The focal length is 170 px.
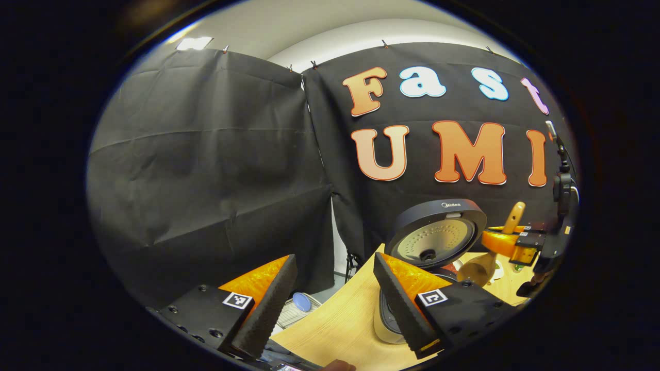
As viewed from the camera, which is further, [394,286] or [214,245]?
[214,245]

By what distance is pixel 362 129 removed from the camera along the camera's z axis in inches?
34.16

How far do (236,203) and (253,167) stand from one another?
193 mm

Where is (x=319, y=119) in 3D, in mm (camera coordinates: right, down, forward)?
(-76, -502, 1006)

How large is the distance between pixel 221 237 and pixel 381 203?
2.687 feet

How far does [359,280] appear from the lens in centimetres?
53.1

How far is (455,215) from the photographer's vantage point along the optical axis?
228 mm

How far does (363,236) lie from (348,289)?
0.68m

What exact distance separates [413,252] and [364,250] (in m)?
0.91

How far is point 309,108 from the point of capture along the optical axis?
1.03 metres

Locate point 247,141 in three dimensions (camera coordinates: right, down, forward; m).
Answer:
(-0.361, -0.223, 0.626)

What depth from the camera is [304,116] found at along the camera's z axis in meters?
0.98

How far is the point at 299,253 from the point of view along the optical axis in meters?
0.87

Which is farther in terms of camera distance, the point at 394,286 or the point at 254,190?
the point at 254,190

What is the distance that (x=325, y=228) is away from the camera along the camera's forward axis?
1.07 meters

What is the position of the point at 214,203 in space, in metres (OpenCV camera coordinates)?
(-0.417, 0.070, 0.483)

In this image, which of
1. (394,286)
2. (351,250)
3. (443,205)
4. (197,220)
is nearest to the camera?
(394,286)

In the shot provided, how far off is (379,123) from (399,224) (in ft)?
2.30

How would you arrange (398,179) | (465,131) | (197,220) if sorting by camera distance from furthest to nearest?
(398,179) → (465,131) → (197,220)

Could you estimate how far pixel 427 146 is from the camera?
2.121 ft

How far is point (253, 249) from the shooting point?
23.46 inches

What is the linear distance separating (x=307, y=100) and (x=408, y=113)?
28.41 inches

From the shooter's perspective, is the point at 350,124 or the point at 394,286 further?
the point at 350,124
